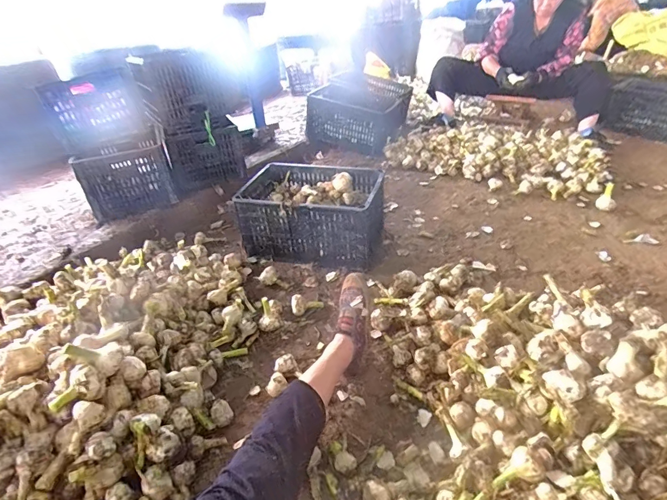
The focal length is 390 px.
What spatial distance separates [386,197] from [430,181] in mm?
250

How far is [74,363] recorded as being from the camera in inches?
28.67

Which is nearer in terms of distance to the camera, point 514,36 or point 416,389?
point 416,389

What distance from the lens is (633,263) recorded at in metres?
1.215

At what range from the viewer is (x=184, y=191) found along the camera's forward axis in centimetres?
162.7

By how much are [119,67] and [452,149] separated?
1.468 metres

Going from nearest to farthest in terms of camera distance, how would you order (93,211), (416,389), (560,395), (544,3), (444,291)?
1. (560,395)
2. (416,389)
3. (444,291)
4. (93,211)
5. (544,3)

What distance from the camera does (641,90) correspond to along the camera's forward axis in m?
2.141

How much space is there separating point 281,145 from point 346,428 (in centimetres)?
174.2

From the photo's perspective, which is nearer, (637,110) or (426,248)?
(426,248)

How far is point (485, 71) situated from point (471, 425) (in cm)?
237.1

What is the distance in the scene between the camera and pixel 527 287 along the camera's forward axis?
3.854ft

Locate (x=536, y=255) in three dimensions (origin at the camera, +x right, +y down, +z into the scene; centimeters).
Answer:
(67.4, 1.9, 128.5)

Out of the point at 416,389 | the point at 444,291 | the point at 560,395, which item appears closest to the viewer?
the point at 560,395

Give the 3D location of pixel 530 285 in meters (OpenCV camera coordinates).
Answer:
(0.601, 0.110, 1.181)

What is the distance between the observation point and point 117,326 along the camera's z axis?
814mm

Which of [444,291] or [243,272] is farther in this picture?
[243,272]

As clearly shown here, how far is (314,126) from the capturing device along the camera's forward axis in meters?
2.206

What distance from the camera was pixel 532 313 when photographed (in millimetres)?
955

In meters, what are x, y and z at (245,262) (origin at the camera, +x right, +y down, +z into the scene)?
(-0.294, 0.041, 1.292)

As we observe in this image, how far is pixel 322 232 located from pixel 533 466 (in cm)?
81.8

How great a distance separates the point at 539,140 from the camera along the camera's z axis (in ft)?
6.570

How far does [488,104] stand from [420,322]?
219.0cm
